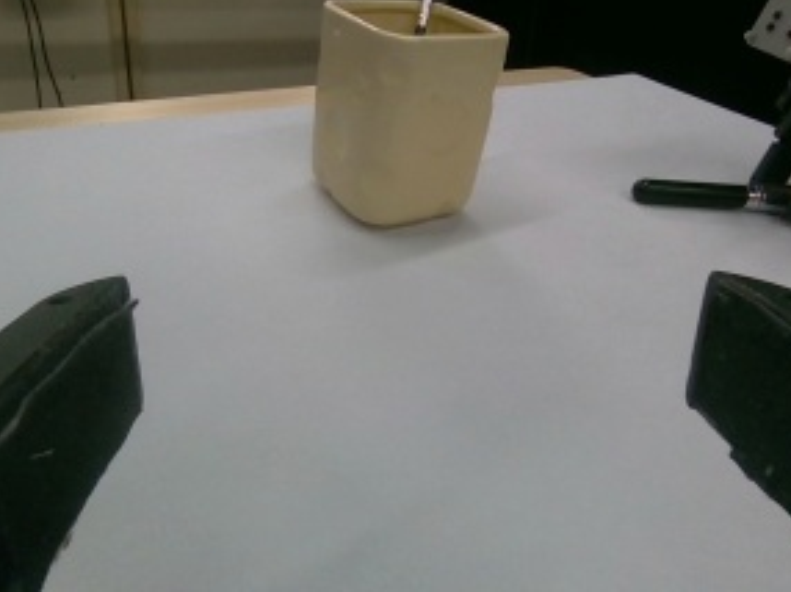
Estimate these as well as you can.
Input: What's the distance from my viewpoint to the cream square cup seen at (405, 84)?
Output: It's about 0.290 meters away.
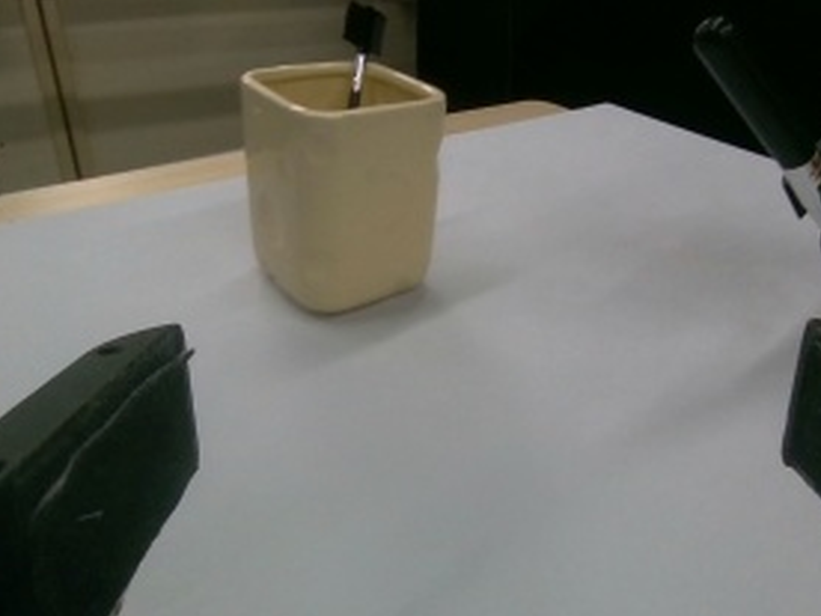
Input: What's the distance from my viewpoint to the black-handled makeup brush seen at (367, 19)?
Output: It's about 0.343 meters away.
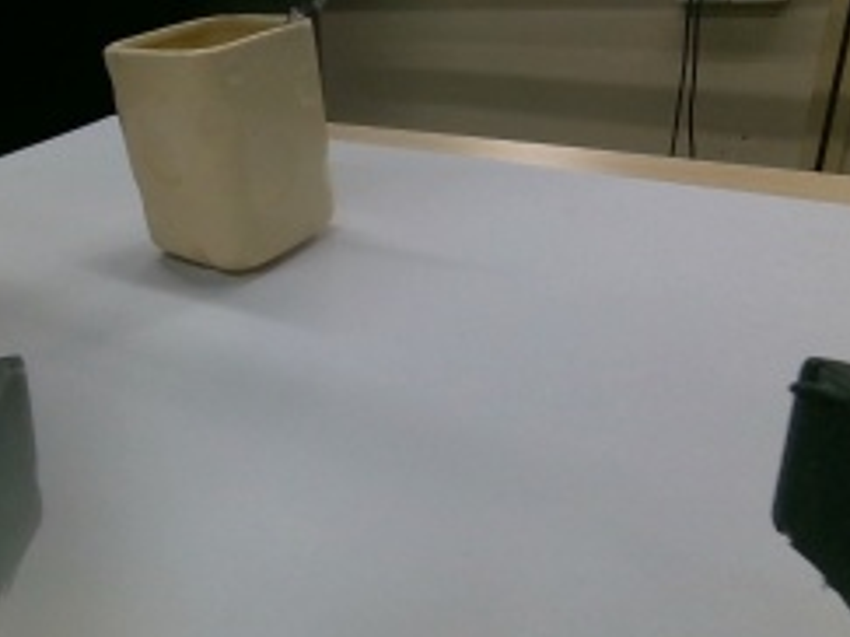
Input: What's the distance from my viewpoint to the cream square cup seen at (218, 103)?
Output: It's about 0.329 meters away.
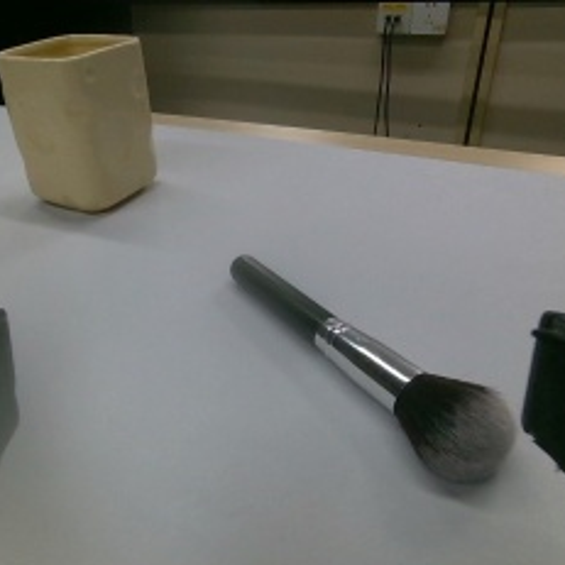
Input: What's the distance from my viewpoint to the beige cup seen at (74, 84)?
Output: It's about 0.333 meters away.
